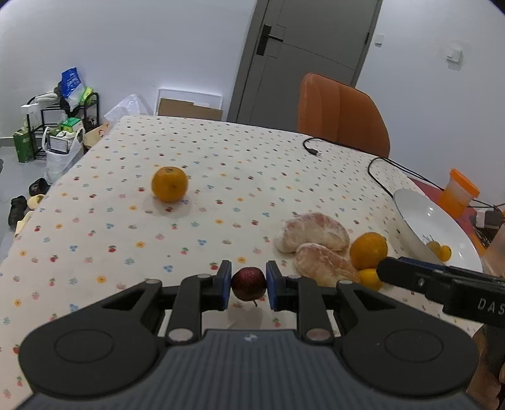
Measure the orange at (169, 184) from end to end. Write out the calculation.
Physical size ≈ 3.6 cm
Edge pixels: (169, 166), (169, 202)
Size in the image = 202 − 166 = 36 px
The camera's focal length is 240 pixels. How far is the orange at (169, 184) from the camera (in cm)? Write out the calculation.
Depth = focal length × physical size / size in the image = 240 × 3.6 / 36 = 24.0 cm
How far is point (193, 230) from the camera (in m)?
0.216
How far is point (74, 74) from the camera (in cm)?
109.3
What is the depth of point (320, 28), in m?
1.226
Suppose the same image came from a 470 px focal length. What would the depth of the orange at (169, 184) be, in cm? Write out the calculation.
Depth = focal length × physical size / size in the image = 470 × 3.6 / 36 = 47.0 cm
